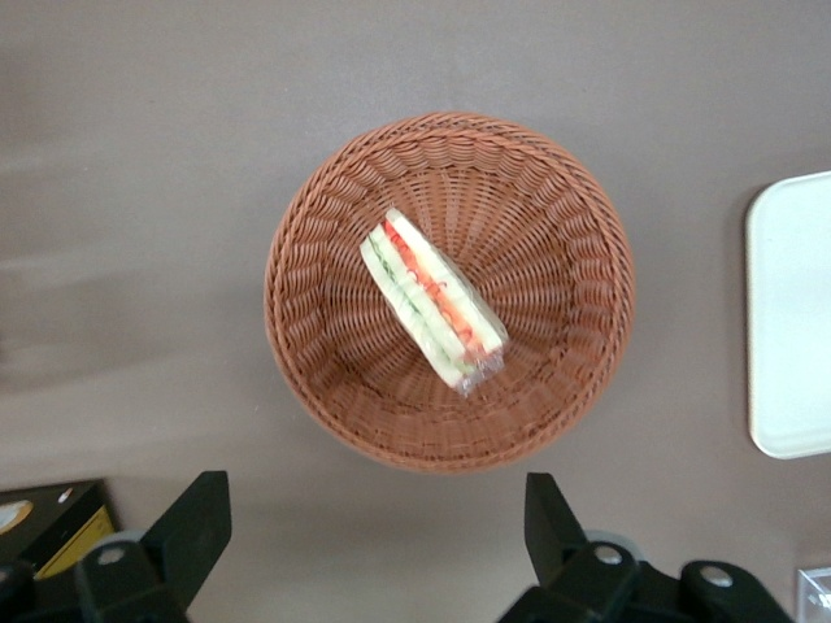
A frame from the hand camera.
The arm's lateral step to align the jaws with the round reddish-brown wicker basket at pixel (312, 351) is 7.8 cm to the left.
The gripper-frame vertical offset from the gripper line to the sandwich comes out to 3.3 cm up.
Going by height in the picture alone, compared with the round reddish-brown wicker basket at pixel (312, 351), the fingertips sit lower.
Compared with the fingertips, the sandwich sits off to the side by 2.3 cm to the right.
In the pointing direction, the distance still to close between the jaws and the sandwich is 19.8 cm.
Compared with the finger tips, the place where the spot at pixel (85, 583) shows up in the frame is lower.
